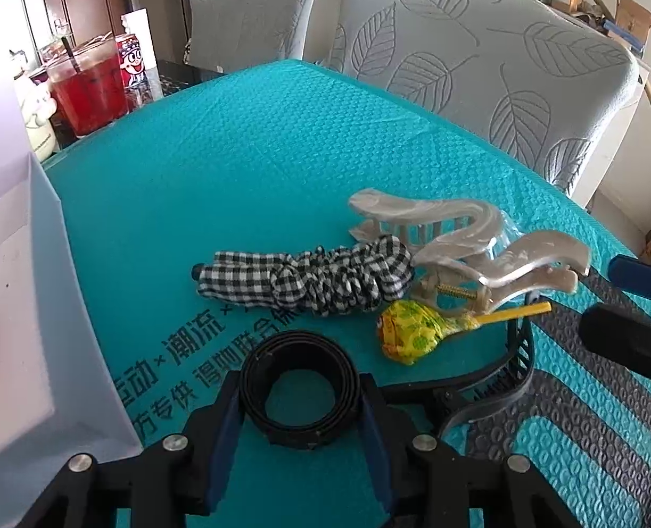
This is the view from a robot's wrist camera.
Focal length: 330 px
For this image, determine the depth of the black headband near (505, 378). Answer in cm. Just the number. 13.3
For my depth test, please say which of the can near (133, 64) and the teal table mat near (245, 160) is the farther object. can
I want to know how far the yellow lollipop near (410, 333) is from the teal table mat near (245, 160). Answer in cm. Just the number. 17.3
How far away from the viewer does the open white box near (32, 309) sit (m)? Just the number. 0.078
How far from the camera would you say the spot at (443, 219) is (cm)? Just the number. 14.5
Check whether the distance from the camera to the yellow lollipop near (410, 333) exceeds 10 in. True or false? False
